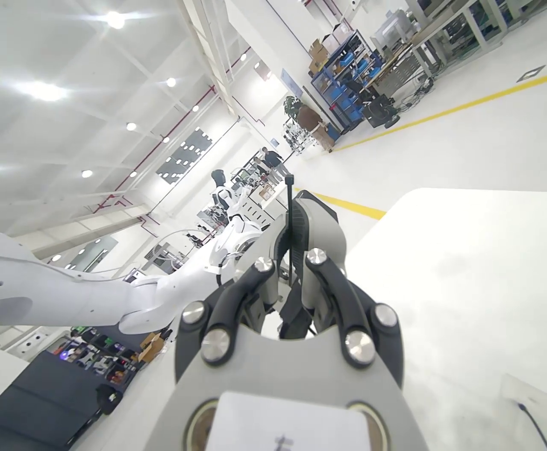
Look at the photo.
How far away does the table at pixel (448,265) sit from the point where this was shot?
Roughly 35.7 centimetres from the viewpoint.
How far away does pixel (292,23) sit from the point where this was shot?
Roughly 398.4 centimetres from the viewpoint.
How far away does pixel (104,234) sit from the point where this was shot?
Roughly 542.1 centimetres from the viewpoint.
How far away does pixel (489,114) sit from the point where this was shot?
Roughly 162.7 centimetres from the viewpoint.
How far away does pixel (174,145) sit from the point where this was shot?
Roughly 627.0 centimetres from the viewpoint.
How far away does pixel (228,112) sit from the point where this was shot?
Roughly 645.1 centimetres from the viewpoint.
